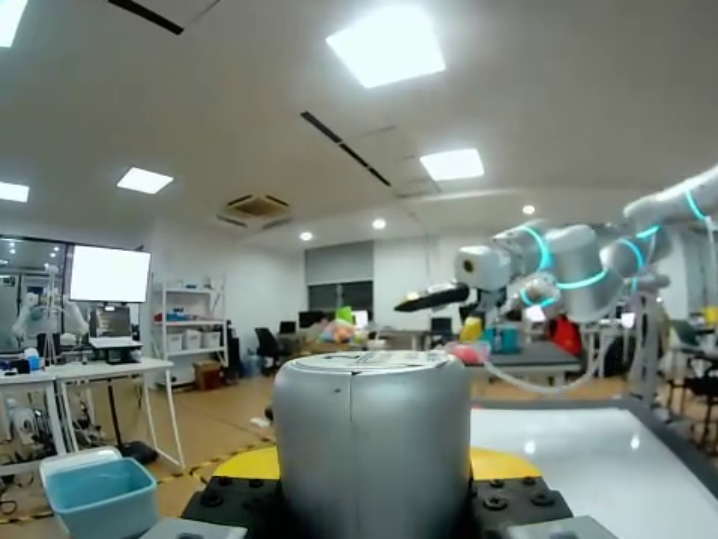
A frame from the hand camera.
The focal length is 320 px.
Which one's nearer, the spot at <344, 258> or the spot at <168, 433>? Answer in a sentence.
Of the spot at <344, 258> and the spot at <168, 433>, the shallower in depth is the spot at <168, 433>.

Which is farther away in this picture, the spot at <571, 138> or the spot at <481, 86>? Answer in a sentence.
Of the spot at <571, 138> and the spot at <481, 86>, the more distant from the viewpoint is the spot at <571, 138>.

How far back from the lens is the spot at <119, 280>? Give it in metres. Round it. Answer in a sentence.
The range from the camera to the spot at <119, 280> is 1.7 meters.

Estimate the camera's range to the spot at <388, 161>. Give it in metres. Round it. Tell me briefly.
The depth of the spot at <388, 161> is 3.3 meters.

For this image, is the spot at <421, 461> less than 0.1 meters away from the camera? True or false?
true

